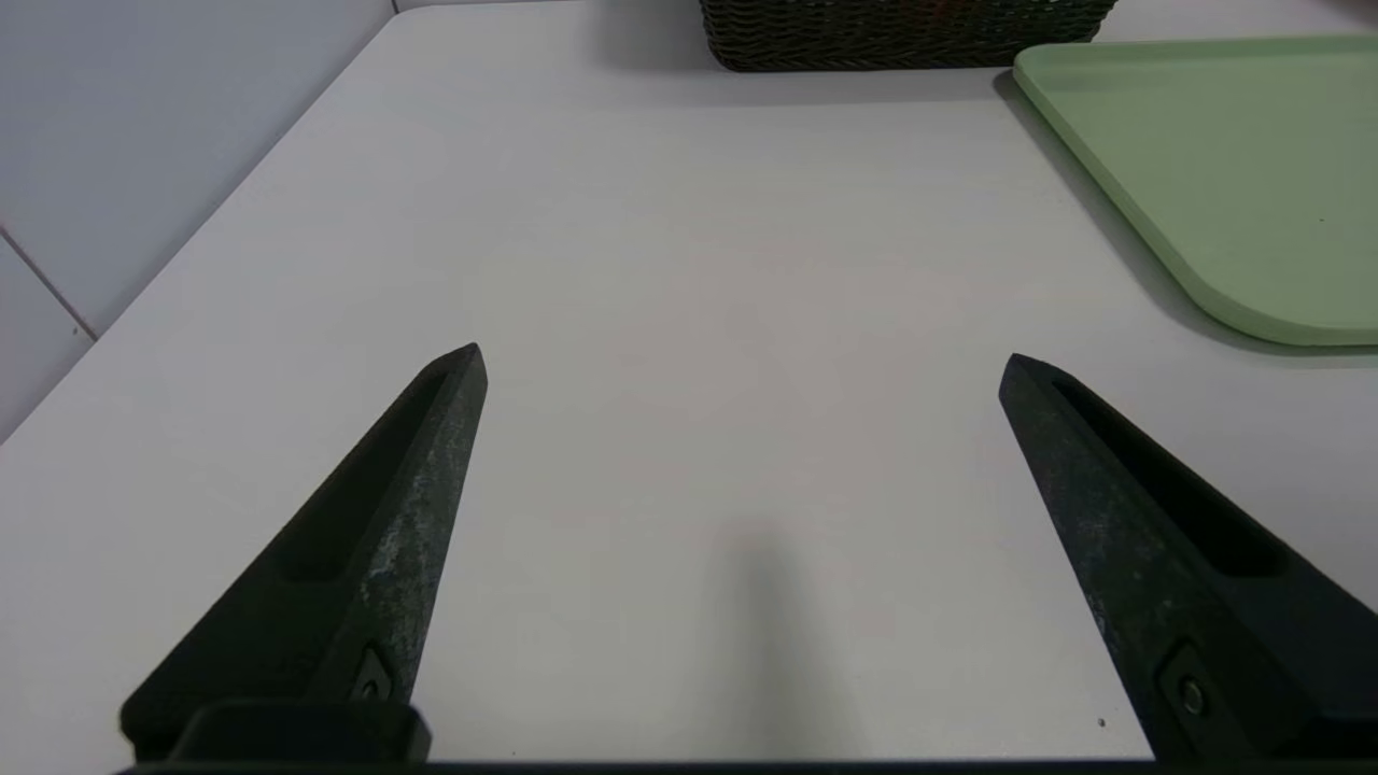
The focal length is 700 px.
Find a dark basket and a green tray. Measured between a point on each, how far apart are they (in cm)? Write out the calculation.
Dark basket: pixel (768, 33), depth: about 41.0 cm
Green tray: pixel (1218, 130), depth: about 35.7 cm
Gap in the image plane: about 24.0 cm
Depth gap = 41.0 - 35.7 = 5.3 cm
Straight-line distance = sqrt(gap in the image plane^2 + depth gap^2) = sqrt(24.0^2 + 5.3^2) = 24.6 cm
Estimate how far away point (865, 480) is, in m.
0.217
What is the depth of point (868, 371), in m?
0.250
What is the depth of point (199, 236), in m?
0.329
